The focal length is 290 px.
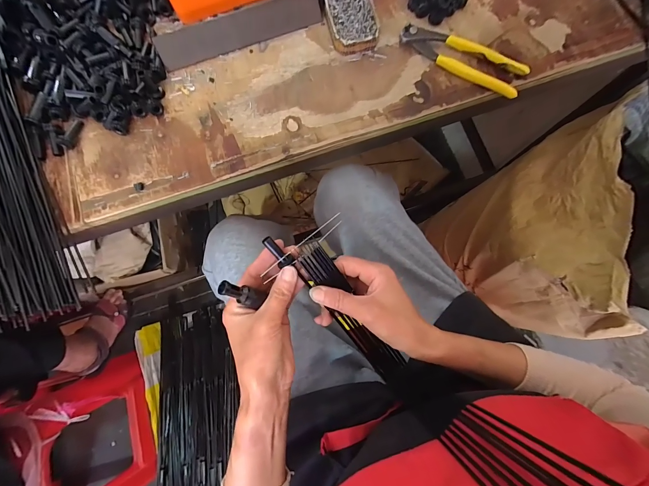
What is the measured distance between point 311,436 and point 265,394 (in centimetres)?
15.9

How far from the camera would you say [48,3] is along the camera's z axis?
1.252ft

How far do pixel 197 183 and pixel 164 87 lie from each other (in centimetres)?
14.3

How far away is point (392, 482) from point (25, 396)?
103.9cm

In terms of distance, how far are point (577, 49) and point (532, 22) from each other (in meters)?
0.066

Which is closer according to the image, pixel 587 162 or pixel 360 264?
pixel 360 264

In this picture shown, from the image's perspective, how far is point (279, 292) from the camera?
0.284 m

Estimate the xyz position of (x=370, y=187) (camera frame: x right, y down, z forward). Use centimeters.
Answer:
(6.8, -8.1, 43.0)

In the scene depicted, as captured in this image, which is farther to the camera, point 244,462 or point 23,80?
point 23,80

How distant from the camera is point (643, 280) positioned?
0.447m

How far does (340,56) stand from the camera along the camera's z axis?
15.36 inches

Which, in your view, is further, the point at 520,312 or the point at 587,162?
the point at 520,312

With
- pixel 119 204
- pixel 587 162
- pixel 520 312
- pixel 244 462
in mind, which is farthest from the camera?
pixel 520 312

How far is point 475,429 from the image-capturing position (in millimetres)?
215

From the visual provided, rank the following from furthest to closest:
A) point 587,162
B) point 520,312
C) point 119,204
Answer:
point 520,312 > point 587,162 > point 119,204

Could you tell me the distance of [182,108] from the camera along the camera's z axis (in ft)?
1.246

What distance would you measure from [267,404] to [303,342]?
0.497 ft

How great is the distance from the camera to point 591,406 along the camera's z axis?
0.297 metres

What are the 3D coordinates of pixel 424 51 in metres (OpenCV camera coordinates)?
(0.130, -0.250, 0.383)

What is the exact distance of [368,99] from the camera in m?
0.379

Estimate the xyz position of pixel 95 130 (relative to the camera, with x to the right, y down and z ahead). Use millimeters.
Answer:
(-293, -144, 374)

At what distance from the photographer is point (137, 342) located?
94.8cm

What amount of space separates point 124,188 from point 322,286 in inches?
10.89
